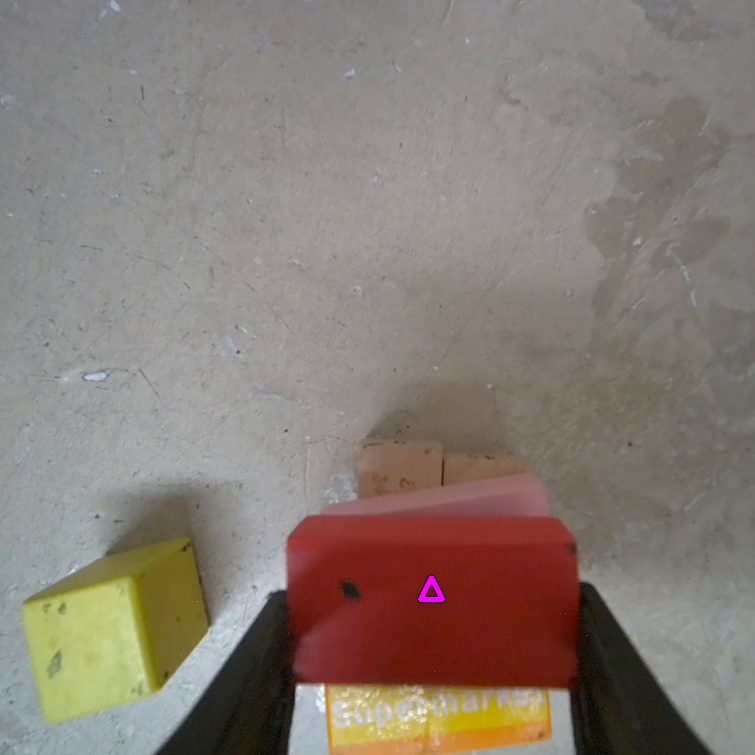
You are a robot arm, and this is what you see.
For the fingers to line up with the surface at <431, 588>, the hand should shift 0.3 centimeters to the right.
